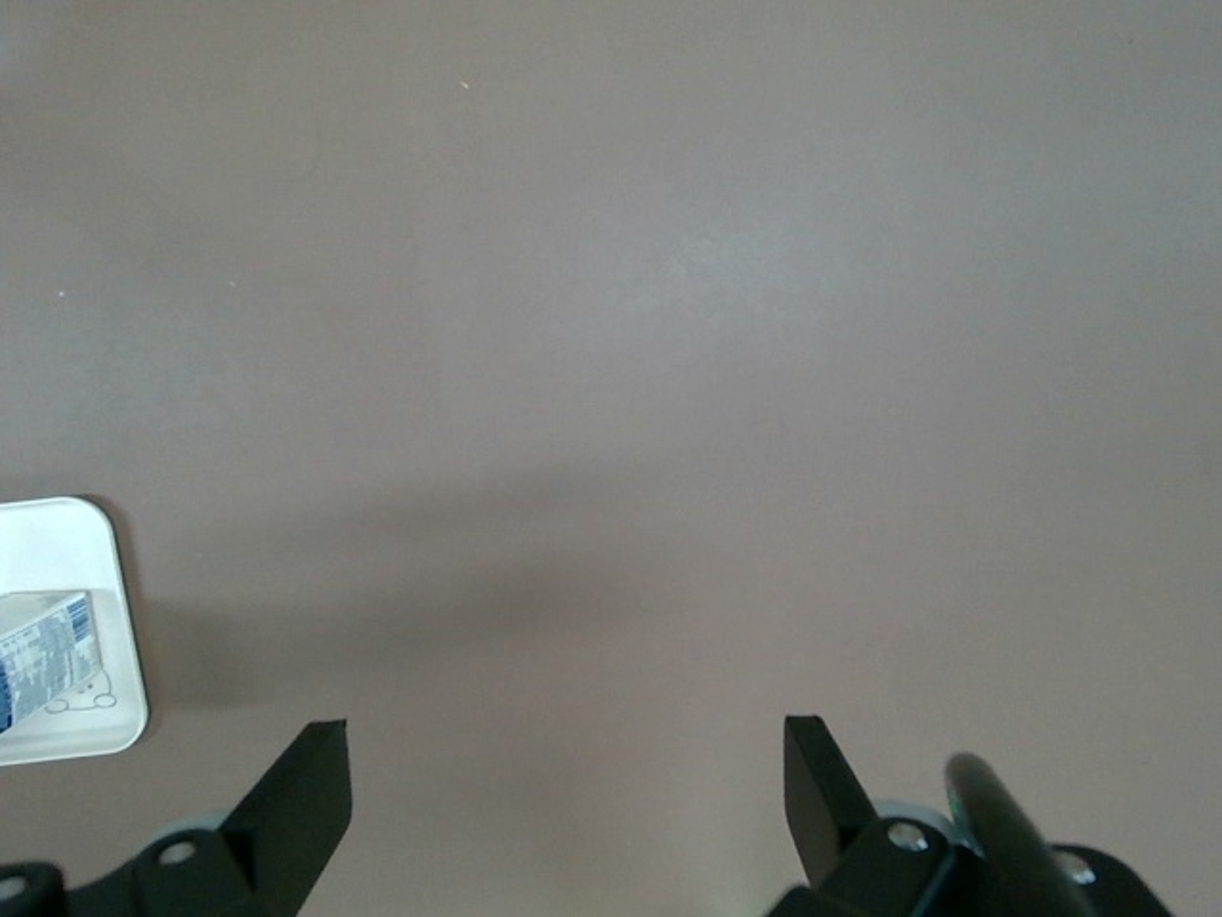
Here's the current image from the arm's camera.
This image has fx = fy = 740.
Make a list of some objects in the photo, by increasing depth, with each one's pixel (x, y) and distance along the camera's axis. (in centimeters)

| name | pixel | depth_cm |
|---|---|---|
| white blue box | [48, 640] | 56.3 |
| white plastic tray | [67, 543] | 60.4 |

